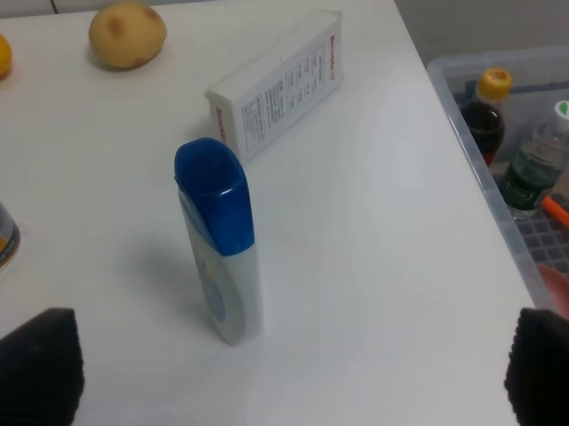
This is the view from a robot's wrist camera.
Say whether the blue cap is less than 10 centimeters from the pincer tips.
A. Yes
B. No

B

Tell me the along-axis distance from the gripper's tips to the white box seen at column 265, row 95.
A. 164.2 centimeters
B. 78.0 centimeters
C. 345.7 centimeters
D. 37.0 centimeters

D

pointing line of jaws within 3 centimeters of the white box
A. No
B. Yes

B

